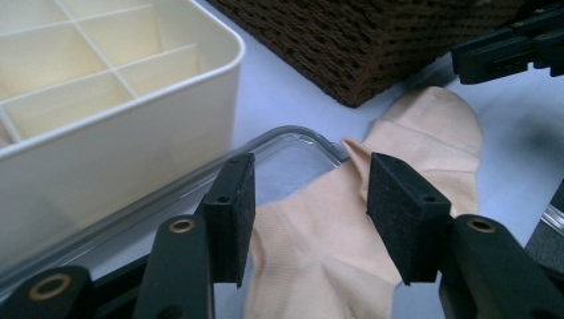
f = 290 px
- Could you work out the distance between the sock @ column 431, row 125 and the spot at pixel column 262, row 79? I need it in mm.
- Somewhere around 153 millimetres.
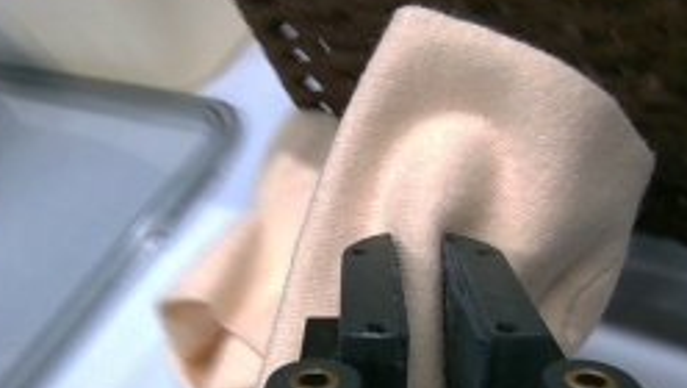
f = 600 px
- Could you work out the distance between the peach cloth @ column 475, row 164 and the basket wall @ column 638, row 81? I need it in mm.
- Somewhere around 63 millimetres.
